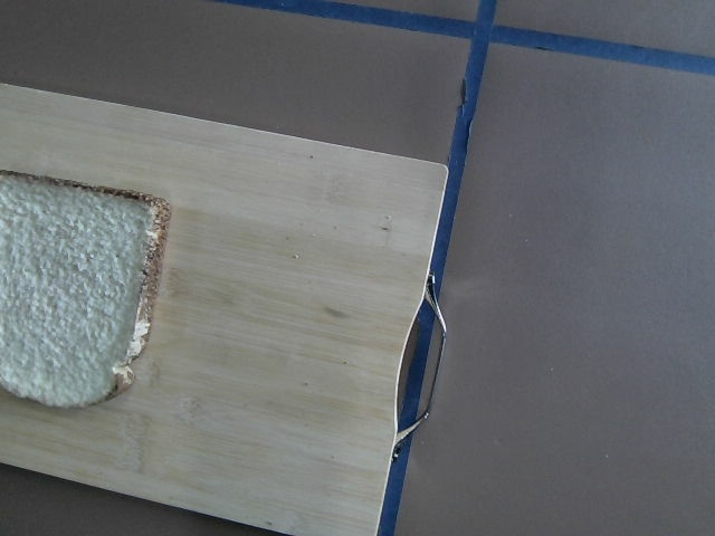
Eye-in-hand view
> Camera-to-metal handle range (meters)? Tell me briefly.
About 0.320m.
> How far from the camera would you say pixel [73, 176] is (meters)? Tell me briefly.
About 0.329m from the camera.
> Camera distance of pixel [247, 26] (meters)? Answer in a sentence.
It's roughly 0.323m from the lens.
